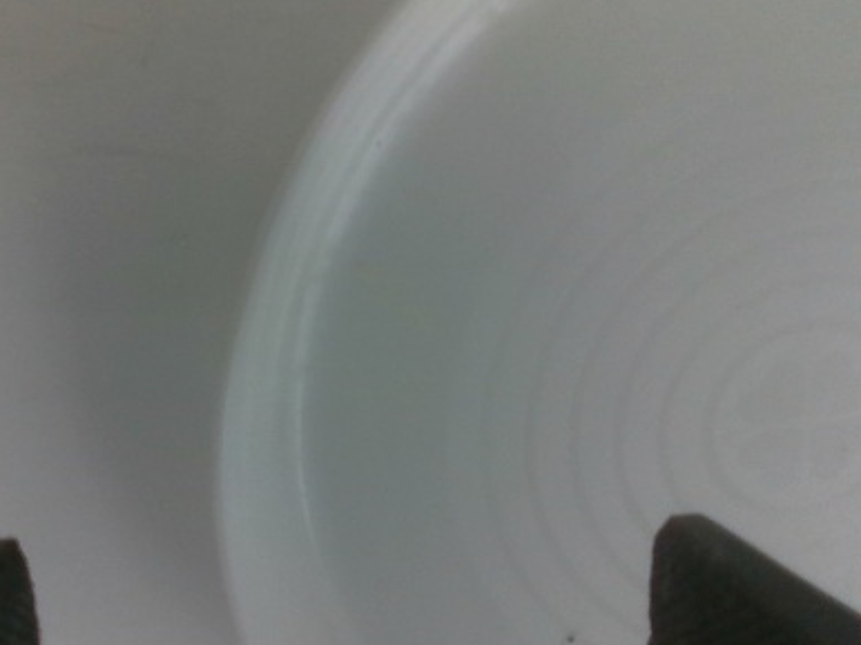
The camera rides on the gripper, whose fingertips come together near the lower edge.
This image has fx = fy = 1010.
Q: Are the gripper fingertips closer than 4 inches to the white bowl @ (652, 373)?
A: yes
